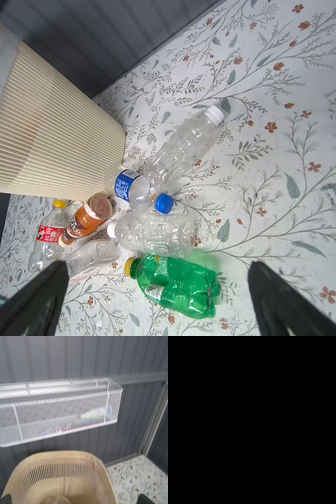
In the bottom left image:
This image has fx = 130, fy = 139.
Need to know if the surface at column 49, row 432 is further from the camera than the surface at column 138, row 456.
no
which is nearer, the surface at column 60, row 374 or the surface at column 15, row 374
surface at column 15, row 374
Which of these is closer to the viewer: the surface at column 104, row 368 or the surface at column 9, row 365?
surface at column 9, row 365
